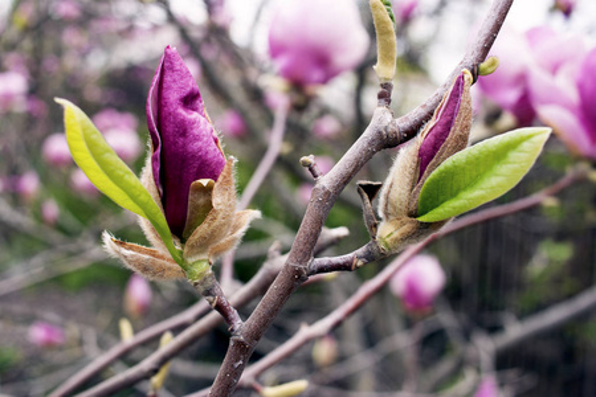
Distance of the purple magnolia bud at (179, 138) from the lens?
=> Approximately 9.2 in.
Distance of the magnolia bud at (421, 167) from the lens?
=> Approximately 9.2 in.
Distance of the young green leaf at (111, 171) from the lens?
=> Approximately 8.5 in.
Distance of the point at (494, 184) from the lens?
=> Approximately 8.5 in.
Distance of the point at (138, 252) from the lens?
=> Approximately 9.5 in.
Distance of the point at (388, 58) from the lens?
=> Approximately 9.5 in.
